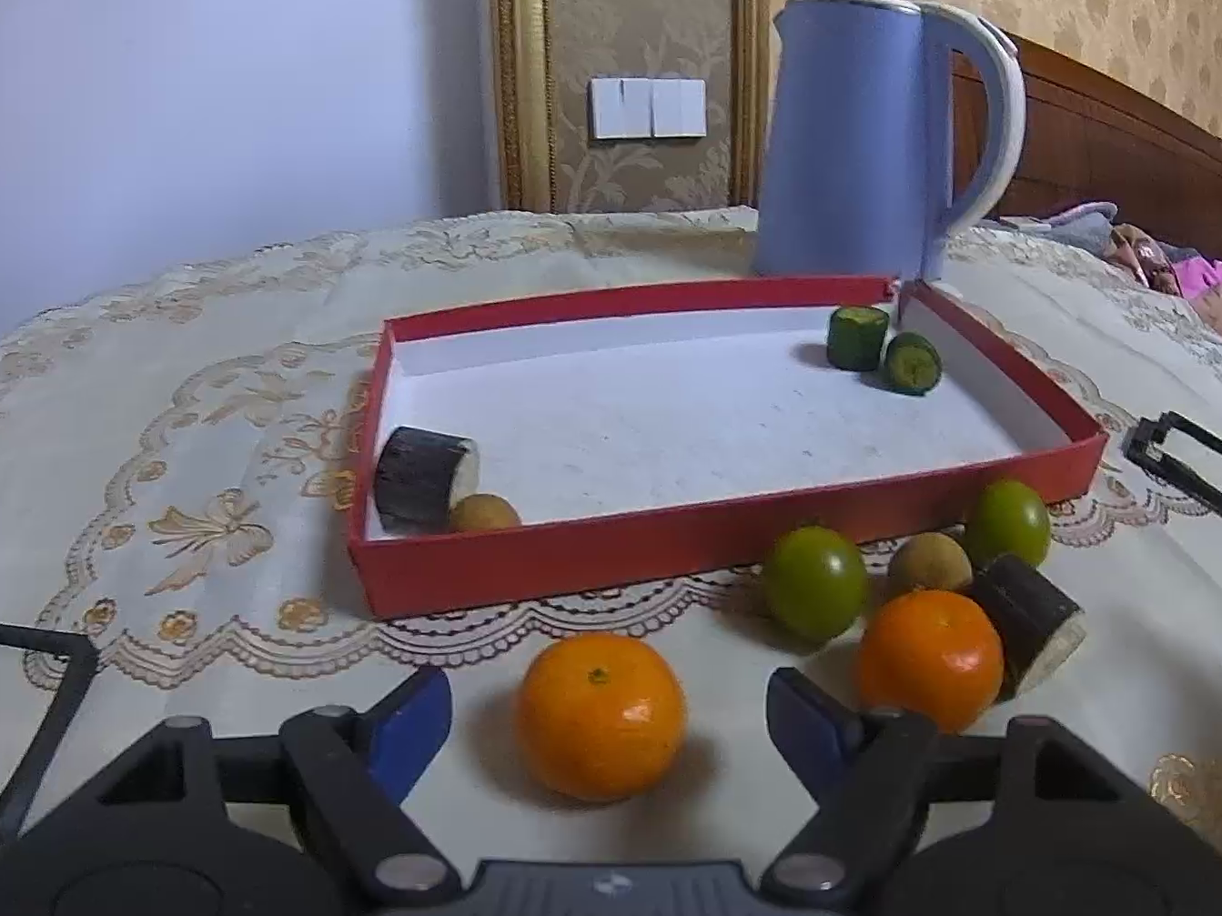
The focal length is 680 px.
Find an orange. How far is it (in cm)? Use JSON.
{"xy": [598, 708], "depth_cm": 13.6}
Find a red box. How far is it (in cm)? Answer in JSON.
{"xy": [427, 572], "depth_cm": 20.5}
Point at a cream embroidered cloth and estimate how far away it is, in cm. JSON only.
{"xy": [138, 474], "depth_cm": 29.0}
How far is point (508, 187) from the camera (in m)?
0.84
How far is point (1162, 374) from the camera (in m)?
0.38
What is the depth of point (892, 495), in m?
0.22
